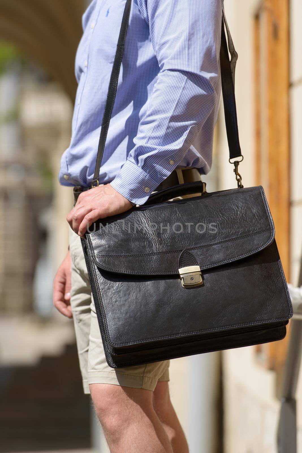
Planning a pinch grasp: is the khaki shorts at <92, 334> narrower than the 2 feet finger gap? yes
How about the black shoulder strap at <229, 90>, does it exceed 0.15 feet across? no
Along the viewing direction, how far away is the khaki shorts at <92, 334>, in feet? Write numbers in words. five feet
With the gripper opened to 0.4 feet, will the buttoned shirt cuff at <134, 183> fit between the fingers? yes
